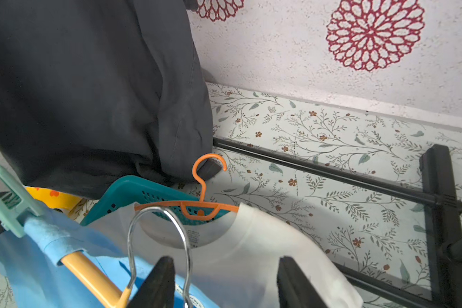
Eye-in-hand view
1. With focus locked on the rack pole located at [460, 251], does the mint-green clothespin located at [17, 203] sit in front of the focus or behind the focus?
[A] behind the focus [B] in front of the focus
B
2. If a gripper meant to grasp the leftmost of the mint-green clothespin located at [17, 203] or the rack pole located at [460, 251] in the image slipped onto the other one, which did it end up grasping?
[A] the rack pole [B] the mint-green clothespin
A
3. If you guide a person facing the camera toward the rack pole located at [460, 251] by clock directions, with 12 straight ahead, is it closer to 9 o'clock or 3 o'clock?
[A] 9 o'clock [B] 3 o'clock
A
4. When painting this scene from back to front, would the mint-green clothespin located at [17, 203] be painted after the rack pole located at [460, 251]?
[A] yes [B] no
A
